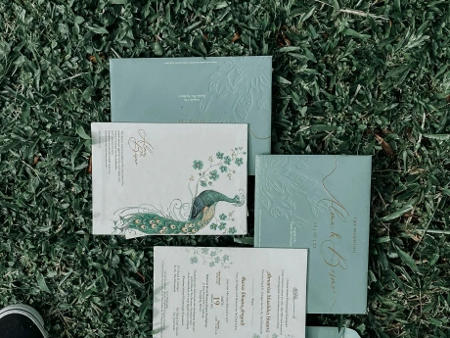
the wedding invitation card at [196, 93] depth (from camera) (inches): 39.8
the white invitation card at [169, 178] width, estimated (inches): 5.9
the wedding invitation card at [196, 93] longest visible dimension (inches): 8.4
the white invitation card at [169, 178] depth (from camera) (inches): 40.0
